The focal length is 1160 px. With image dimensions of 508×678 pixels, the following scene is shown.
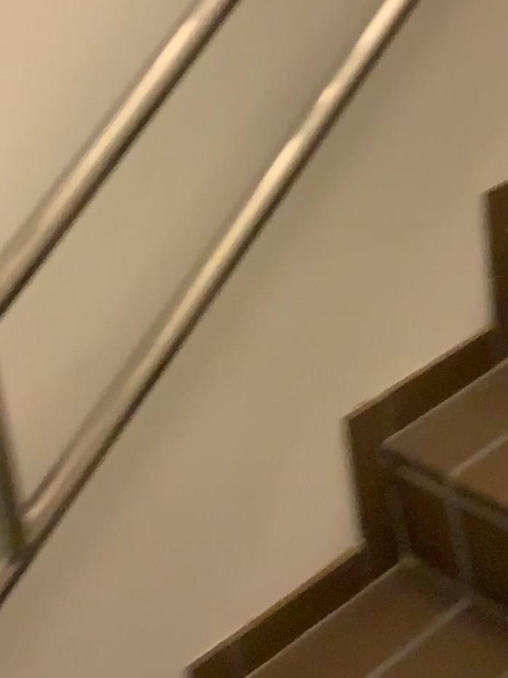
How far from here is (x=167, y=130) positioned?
1.12 metres

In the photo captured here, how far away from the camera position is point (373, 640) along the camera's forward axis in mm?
1409

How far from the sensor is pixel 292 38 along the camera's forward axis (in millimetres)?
1171

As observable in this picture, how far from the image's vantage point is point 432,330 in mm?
1493

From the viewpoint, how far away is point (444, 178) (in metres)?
1.43

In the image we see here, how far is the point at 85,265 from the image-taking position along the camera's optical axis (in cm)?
108

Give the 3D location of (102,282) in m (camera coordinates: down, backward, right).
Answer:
(-0.05, -1.11, -0.14)

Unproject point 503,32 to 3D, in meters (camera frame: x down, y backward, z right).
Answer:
(-0.38, -1.43, 0.31)

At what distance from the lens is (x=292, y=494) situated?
54.8 inches

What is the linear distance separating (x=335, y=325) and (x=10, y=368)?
439mm

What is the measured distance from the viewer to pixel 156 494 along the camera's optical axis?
1.23m

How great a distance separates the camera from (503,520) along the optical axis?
1.29 m

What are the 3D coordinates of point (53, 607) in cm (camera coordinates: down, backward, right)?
(26, -119, -20)
